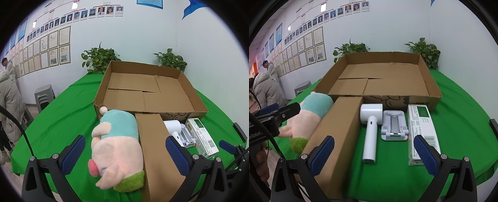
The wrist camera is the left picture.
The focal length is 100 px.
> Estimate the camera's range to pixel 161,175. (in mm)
Roughly 123 mm.
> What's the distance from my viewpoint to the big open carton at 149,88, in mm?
Roughly 453 mm.
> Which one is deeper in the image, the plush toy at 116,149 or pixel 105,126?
Pixel 105,126.
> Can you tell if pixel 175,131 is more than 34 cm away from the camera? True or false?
False.
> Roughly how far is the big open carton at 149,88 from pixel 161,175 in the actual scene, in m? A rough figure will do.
Roughly 0.39 m.
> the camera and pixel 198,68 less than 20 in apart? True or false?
False.
